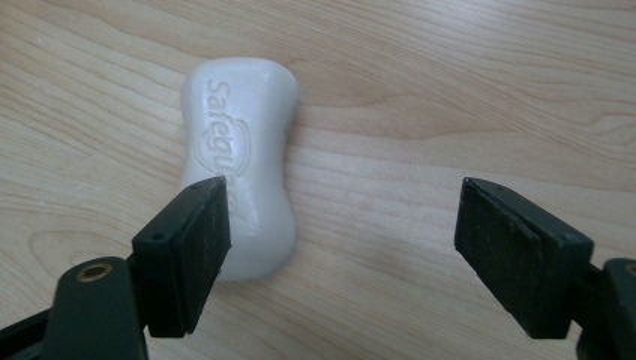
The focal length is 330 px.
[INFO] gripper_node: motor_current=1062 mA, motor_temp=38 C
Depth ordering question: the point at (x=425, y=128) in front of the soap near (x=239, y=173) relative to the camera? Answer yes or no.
No.
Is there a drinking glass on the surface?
No, there is no drinking glass on the surface.
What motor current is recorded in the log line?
The recorded motor current is 1062 mA.
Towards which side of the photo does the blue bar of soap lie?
The bar of soap is white rather than blue, and it lies towards the left side.
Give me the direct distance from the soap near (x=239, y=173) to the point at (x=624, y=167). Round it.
17cm.
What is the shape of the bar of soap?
Hourglass-like with rounded ends
